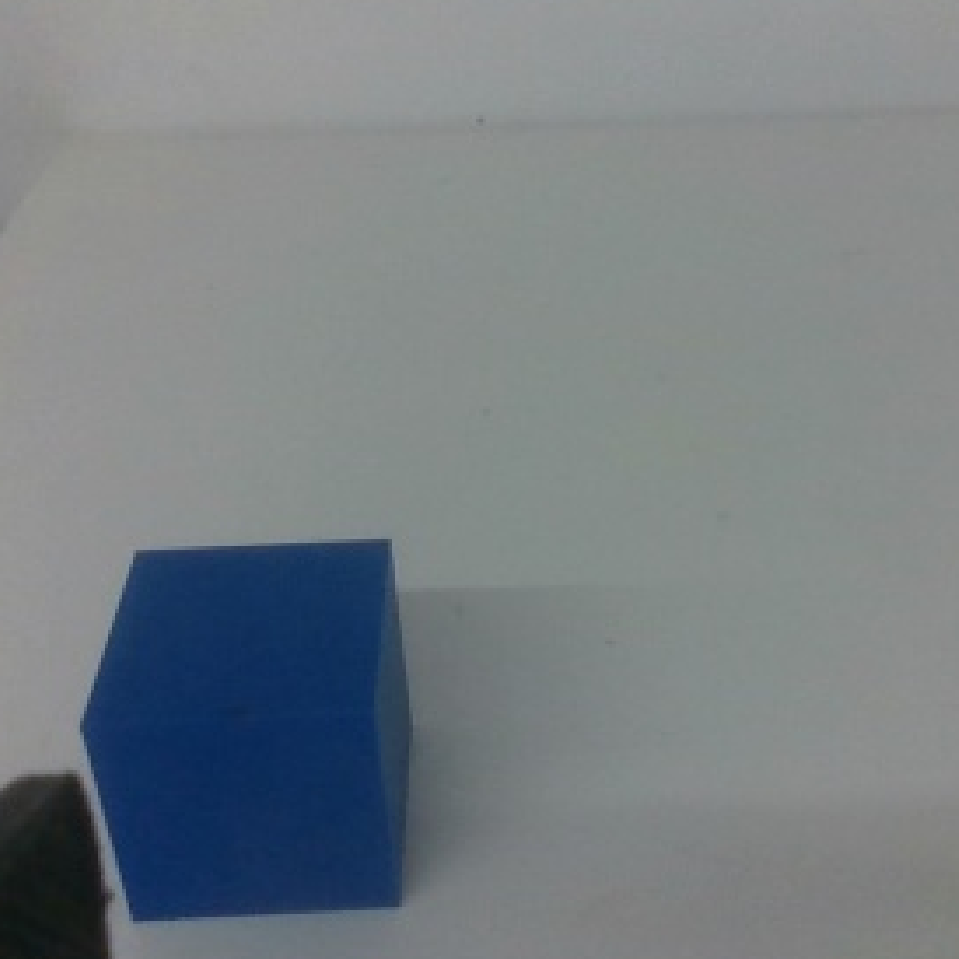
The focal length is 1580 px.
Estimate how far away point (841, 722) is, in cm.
33.3
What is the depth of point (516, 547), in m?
0.390
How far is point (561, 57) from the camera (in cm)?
60.0
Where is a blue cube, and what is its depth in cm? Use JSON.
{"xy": [246, 726], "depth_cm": 26.8}
